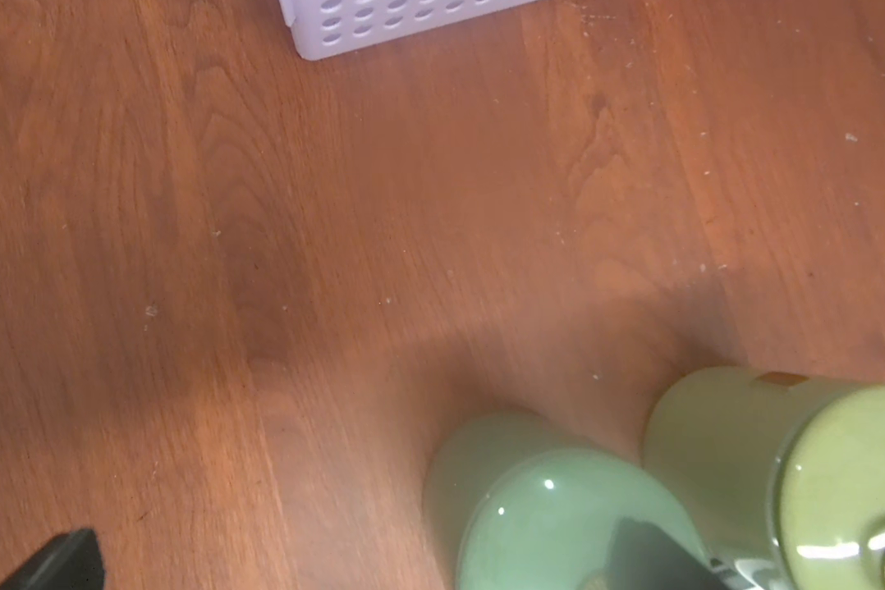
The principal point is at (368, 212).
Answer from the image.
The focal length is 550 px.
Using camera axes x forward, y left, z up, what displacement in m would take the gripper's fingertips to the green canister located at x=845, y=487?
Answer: (0.073, -0.148, -0.024)
